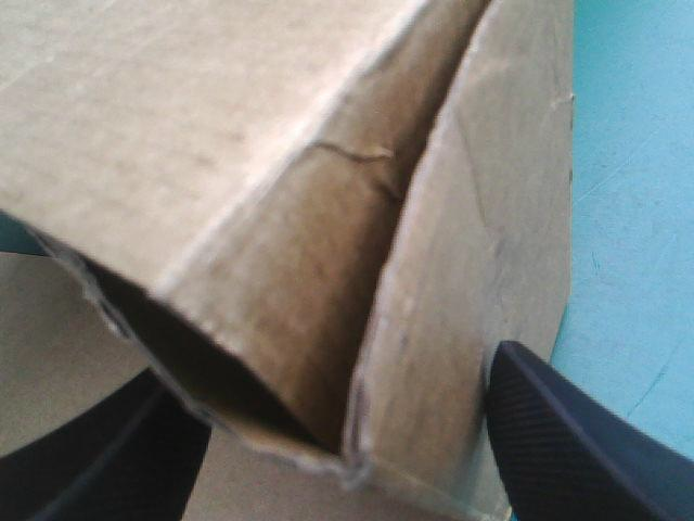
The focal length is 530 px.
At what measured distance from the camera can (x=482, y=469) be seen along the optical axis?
138 mm

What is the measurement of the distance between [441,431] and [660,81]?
0.268 meters

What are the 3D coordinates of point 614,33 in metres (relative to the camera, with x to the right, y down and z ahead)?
(0.157, -0.118, 0.316)

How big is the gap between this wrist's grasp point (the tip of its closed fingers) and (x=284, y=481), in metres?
0.140

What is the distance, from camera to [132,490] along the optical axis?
0.263ft

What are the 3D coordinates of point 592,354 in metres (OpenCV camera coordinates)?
(0.105, 0.051, 0.229)

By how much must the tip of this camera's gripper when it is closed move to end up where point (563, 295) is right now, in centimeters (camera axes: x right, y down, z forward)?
(8.6, -0.8, 9.3)

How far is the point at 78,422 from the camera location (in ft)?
0.272

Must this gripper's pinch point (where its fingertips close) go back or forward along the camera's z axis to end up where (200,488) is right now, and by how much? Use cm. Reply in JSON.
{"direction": "forward", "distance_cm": 12.4}

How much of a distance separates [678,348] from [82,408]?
0.944 feet

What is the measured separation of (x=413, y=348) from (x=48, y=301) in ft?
1.040

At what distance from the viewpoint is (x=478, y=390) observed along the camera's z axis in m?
0.122

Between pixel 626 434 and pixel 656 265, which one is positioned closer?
pixel 626 434

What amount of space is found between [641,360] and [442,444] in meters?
0.156

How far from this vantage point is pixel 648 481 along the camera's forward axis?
0.069 m

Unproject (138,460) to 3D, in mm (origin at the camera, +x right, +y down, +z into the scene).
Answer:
(-31, 34, 82)

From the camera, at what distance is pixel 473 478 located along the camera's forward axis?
13.2 centimetres

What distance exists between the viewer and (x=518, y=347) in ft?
0.375

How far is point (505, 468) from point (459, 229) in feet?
0.170

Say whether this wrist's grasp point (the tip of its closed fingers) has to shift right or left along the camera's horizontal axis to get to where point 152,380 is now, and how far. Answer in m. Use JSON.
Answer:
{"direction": "left", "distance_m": 0.037}

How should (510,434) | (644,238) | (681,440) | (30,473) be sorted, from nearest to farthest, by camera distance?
(30,473), (510,434), (681,440), (644,238)

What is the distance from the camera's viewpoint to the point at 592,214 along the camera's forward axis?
0.262 m

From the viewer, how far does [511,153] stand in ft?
0.369

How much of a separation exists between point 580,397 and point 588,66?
268 mm

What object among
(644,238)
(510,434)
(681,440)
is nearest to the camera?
(510,434)

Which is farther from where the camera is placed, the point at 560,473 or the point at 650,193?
the point at 650,193
